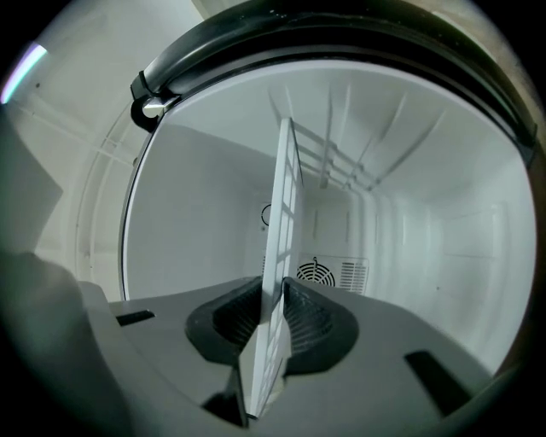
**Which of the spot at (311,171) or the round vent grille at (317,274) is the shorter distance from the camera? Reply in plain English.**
The spot at (311,171) is closer.

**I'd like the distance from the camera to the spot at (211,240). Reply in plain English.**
Maybe 0.168 metres.

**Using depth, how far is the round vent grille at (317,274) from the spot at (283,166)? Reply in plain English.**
That's roughly 0.195 metres.

